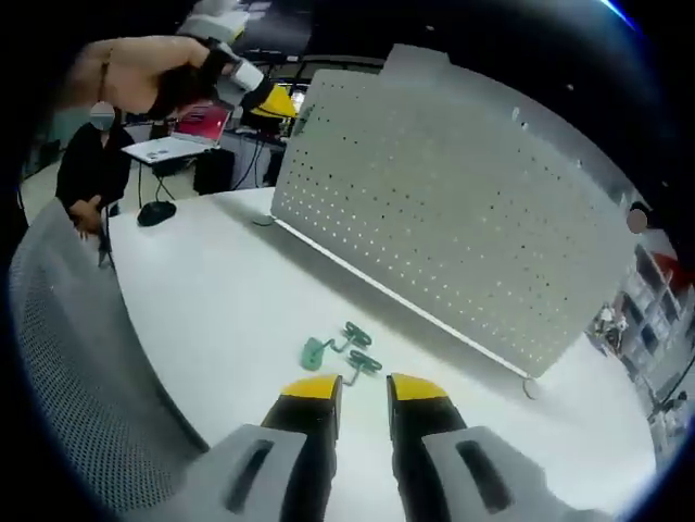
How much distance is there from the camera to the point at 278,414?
62 millimetres

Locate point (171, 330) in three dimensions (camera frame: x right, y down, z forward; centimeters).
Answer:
(-22.6, 7.5, 19.5)

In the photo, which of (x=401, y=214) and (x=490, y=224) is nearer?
(x=490, y=224)

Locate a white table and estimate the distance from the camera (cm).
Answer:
(205,284), 27.9 cm

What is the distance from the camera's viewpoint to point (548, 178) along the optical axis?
0.794 feet

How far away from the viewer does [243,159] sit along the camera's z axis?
2.014 metres

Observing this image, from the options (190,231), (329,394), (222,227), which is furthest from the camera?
(222,227)

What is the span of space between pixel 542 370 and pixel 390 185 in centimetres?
47.6

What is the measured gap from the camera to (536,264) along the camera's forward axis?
291 mm

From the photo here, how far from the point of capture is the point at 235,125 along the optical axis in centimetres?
212.5

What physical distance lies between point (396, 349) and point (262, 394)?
0.199 m

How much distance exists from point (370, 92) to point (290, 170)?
237mm

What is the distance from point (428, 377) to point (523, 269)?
228 millimetres

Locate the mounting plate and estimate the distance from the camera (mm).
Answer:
(434,239), 363 mm

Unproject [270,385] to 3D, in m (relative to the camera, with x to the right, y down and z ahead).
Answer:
(-0.096, 0.125, 0.206)

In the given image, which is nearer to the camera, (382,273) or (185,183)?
(382,273)

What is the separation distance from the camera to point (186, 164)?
267.0 centimetres

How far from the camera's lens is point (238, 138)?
194.3 cm

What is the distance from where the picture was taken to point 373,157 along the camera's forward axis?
0.366m
